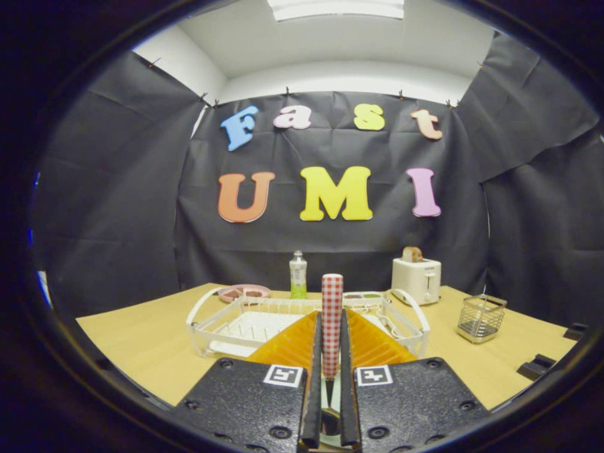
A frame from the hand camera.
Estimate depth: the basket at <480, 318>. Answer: Maybe 23.7 cm.
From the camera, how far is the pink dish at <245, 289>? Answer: I'd estimate 78.8 cm.
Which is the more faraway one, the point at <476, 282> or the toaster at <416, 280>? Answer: The point at <476, 282> is farther.
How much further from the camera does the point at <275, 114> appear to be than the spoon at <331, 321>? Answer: Roughly 98.9 cm.
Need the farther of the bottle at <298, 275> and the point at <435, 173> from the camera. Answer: The point at <435, 173>.
